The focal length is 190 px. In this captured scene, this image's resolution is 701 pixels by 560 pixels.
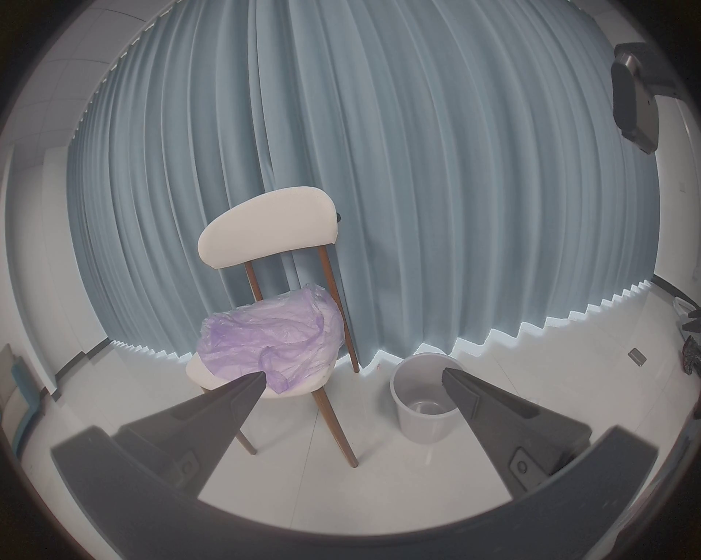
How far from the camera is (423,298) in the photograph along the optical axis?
32.13 inches

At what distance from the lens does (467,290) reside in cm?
75.3

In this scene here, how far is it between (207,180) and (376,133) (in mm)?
703

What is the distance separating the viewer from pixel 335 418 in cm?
36.4

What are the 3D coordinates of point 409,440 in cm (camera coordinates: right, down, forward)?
(19.7, 53.3, 49.8)

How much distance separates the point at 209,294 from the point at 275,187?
654 mm

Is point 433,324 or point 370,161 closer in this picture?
point 370,161

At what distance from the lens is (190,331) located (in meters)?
0.950

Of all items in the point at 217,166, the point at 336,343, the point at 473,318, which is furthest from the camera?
the point at 473,318

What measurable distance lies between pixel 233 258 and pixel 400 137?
72.0 centimetres

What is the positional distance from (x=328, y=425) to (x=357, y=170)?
0.779 metres

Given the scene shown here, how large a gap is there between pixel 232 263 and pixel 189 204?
48.3 centimetres

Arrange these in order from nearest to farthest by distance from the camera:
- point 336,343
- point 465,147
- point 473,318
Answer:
point 336,343 < point 465,147 < point 473,318

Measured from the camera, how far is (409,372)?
1.856ft

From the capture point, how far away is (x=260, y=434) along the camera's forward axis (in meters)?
0.572

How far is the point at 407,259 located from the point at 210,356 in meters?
0.669

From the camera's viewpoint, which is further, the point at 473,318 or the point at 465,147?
the point at 473,318

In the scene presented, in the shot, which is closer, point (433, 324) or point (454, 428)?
point (454, 428)

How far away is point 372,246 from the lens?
0.731 metres

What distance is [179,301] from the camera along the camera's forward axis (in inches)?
33.78

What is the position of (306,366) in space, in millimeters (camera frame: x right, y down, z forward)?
(-78, 157, 320)

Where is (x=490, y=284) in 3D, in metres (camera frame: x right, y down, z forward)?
(0.568, 0.019, 0.663)

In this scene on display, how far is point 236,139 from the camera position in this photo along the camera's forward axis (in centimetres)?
57.2
